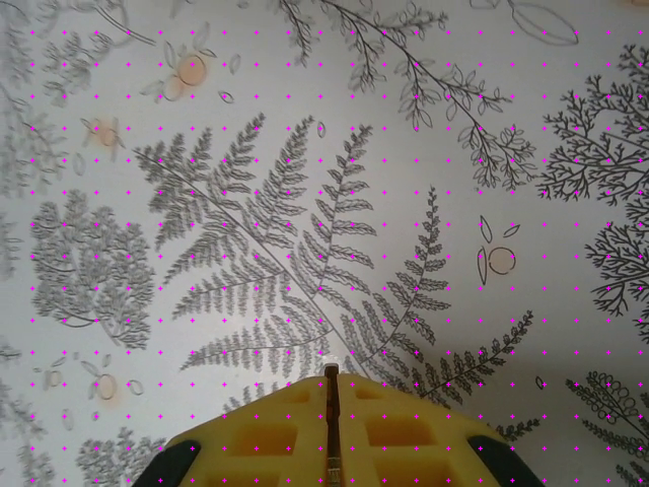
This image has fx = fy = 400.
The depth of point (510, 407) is 106mm.
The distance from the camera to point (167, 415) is 137mm.
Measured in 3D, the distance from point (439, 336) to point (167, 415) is 97mm.
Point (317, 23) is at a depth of 132mm.
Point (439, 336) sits 113mm from the camera.
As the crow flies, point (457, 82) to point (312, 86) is 46mm.
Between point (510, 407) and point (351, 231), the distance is 66mm.
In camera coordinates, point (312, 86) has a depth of 131mm.
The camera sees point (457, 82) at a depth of 117mm.
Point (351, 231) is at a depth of 123mm.
